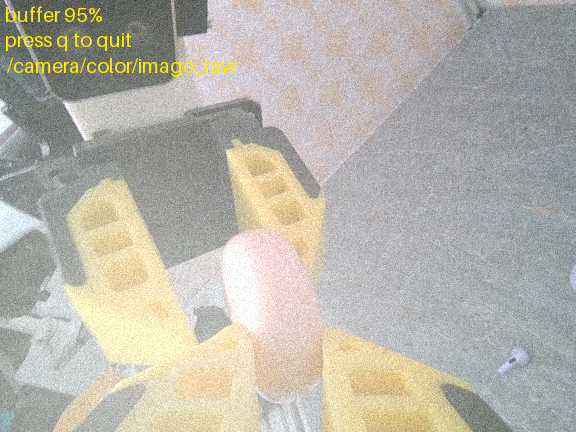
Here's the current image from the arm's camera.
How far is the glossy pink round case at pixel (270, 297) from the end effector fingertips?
1.8 cm
